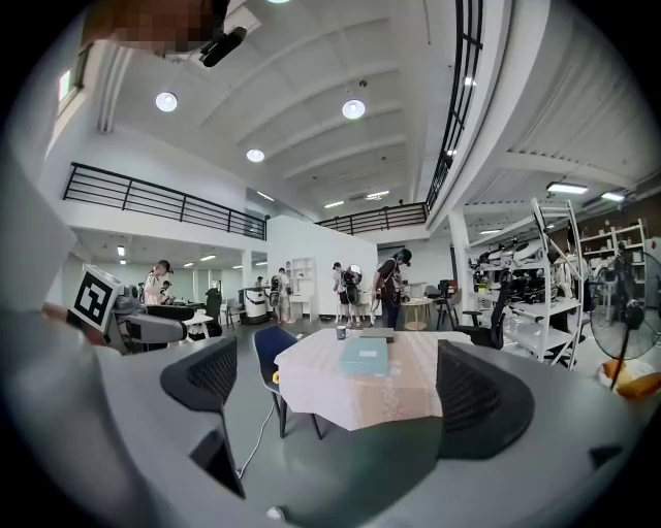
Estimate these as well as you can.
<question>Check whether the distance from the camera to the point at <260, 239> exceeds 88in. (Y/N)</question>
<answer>Y</answer>
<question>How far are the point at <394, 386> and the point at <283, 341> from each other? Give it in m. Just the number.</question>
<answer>0.954</answer>
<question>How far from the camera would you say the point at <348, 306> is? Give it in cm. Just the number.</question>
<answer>386.8</answer>
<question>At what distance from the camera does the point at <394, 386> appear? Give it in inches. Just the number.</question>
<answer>20.8</answer>
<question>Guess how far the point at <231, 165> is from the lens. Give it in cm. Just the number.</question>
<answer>443.8</answer>
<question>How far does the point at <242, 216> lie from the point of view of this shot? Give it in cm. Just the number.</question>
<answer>506.8</answer>
